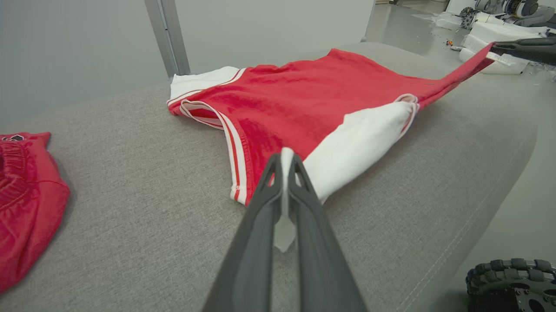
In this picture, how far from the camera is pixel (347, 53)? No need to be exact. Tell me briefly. Estimated at 472 mm.
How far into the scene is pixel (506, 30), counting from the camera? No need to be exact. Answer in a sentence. The camera is 1457 mm from pixel (506, 30).
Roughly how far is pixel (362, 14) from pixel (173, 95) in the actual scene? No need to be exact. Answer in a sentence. That's roughly 1087 mm.
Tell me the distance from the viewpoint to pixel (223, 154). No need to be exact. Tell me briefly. 252 mm or so.
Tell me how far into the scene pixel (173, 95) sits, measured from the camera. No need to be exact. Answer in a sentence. The camera is 339 mm from pixel (173, 95).
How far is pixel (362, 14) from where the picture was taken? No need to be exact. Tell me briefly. Around 1038 mm.
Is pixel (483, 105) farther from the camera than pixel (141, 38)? No
